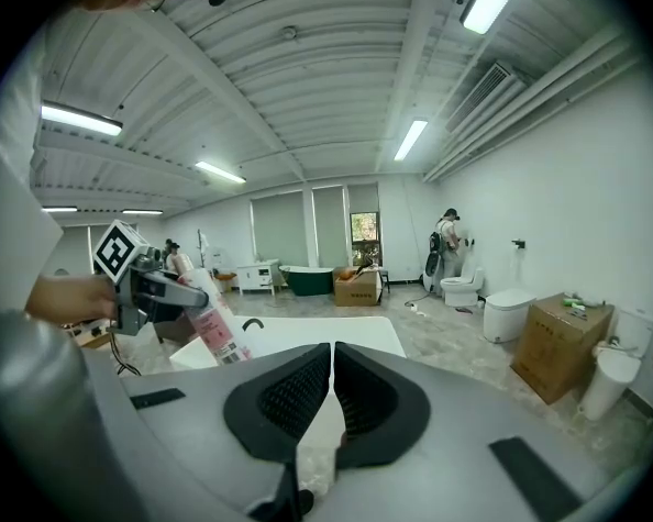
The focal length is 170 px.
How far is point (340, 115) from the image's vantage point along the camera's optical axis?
6.101 ft

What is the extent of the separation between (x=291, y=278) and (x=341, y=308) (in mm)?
1309

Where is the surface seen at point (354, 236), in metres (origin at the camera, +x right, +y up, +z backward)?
(0.731, 0.632, -4.256)

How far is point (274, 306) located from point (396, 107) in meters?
3.775

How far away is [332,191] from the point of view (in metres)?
4.025

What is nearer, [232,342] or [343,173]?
[232,342]

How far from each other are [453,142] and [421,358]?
334.9cm

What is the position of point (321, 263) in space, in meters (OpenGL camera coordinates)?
(-0.131, -0.059, -4.333)

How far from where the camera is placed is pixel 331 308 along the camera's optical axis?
2.974m

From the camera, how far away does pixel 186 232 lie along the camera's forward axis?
433.6 centimetres

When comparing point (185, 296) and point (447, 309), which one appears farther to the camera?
point (447, 309)

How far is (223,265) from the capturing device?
14.428 ft

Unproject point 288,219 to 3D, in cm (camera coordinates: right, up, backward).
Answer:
(-99.0, 108.1, -418.5)

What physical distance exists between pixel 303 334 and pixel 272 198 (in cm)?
384.3

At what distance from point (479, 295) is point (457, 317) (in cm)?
89.9

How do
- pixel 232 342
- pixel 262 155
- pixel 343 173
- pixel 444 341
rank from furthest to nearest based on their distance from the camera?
pixel 343 173 → pixel 262 155 → pixel 444 341 → pixel 232 342

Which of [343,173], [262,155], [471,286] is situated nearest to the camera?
[471,286]

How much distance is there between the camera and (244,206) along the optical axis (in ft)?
13.612

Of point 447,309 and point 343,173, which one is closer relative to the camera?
point 447,309

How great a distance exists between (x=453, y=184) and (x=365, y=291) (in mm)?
3049

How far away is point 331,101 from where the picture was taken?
1575mm

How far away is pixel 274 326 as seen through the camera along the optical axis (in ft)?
4.547

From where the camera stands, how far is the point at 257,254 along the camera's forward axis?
172.34 inches
